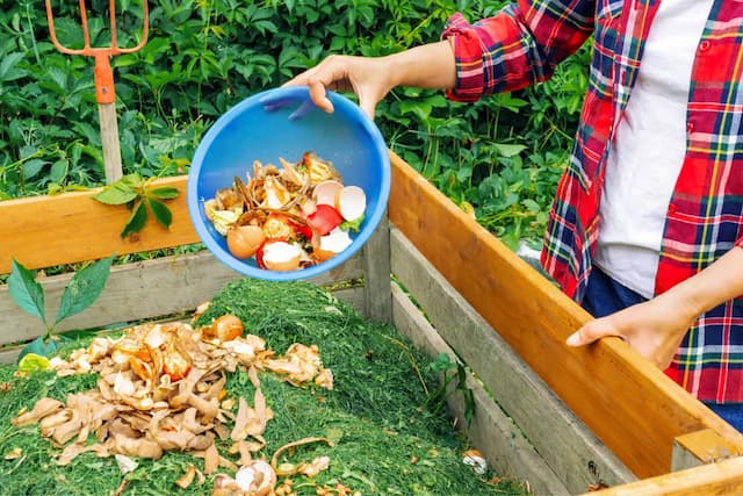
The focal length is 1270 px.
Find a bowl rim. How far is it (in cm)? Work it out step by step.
Position in the image: (298, 98)
Edge pixels: (192, 223), (384, 142)
Span in pixels = sqrt((384 - 192)^2 + (223 - 142)^2) = 208 px
Actual span: about 26.0 cm
Depth = focal length * actual span / span in pixels = 1270 * 26.0 / 208 = 158.8 cm
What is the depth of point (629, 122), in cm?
149.0
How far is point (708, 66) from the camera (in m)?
1.393
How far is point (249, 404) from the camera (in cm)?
161.0
